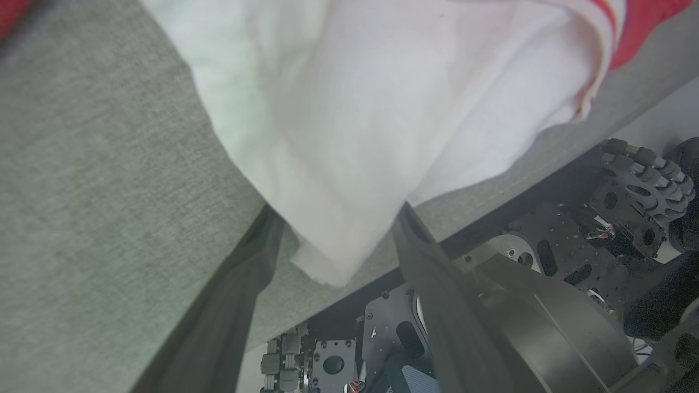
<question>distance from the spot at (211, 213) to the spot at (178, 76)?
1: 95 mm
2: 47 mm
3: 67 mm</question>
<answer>2</answer>
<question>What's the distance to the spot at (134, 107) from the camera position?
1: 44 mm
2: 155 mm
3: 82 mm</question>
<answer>3</answer>
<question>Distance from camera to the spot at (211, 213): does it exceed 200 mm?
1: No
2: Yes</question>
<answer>1</answer>
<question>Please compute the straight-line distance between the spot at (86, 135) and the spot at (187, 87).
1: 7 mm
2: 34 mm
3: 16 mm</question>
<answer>2</answer>
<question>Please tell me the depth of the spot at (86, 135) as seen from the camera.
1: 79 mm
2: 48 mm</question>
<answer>1</answer>
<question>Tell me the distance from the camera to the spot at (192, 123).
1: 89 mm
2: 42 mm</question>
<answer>1</answer>
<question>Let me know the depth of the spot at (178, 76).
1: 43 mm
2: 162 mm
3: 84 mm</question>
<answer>3</answer>
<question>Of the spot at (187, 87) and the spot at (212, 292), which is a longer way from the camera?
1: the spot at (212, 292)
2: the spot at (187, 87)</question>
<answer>2</answer>
